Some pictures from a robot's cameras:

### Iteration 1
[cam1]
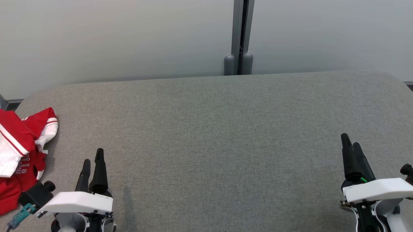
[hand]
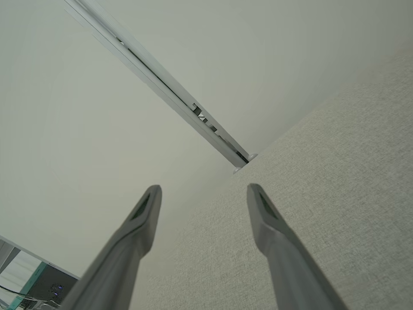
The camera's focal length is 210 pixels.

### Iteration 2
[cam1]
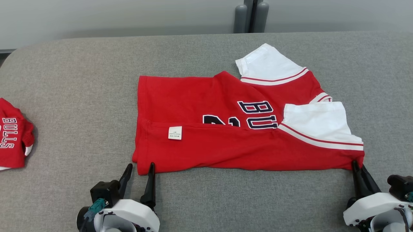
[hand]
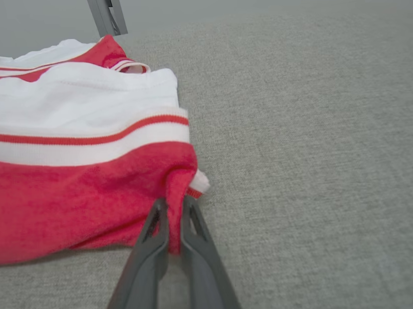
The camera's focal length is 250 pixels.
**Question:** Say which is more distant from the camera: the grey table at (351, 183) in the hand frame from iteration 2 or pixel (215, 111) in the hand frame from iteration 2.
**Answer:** My answer is pixel (215, 111) in the hand frame from iteration 2.

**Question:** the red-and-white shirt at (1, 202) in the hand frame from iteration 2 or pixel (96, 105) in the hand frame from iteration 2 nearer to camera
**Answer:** I'd say the red-and-white shirt at (1, 202) in the hand frame from iteration 2.

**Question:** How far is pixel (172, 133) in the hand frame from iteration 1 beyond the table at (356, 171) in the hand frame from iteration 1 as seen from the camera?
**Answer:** Approximately 43.3 centimeters.

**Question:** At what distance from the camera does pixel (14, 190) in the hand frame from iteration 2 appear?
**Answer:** It's about 10.7 centimeters away.

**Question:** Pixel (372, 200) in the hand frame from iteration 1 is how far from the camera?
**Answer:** Estimated at 19.6 centimeters.

